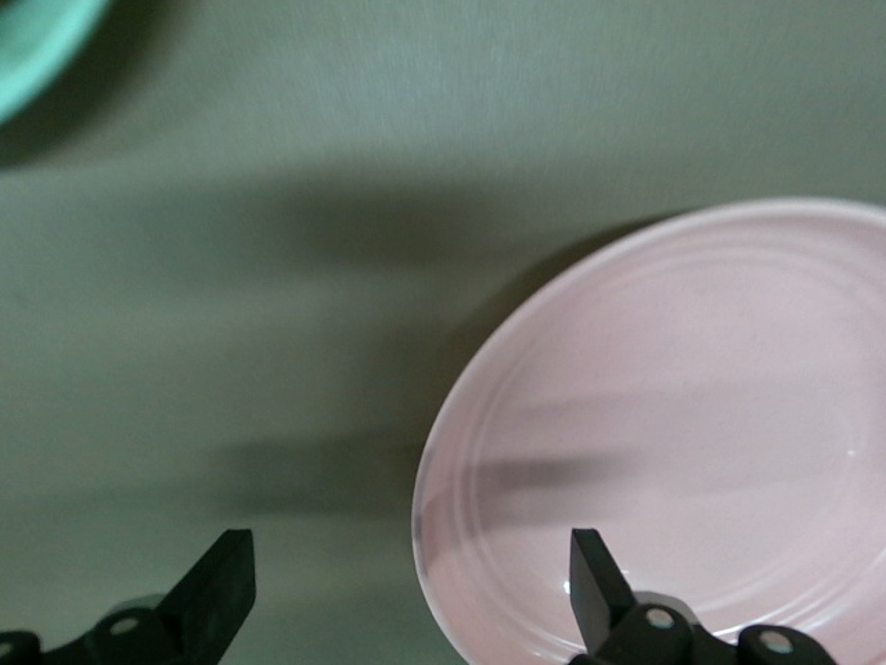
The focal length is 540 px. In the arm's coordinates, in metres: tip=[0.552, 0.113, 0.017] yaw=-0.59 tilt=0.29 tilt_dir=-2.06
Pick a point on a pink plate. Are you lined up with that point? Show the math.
Pink plate: at (681, 401)
Where the gripper would land: (413, 537)
Offset right in the picture ≈ 0.090 m
Offset up in the picture ≈ 0.033 m
Picture right, in the arm's axes = (cos(yaw), sin(yaw)) = (cos(-0.59), sin(-0.59)) = (0.831, -0.556)
Picture up, in the arm's axes = (-sin(yaw), cos(yaw)) = (0.556, 0.831)
Move = offset right × picture right + offset up × picture up = 0.090 × (0.831, -0.556) + 0.033 × (0.556, 0.831) = (0.093, -0.023) m
Goal = tip + move = (0.552, 0.113) + (0.093, -0.023) = (0.645, 0.090) m
Length of the move = √(0.093² + (-0.023)²) = 0.096 m
Lined up (within 0.02 m)? 0.096 ≥ 0.02, so no
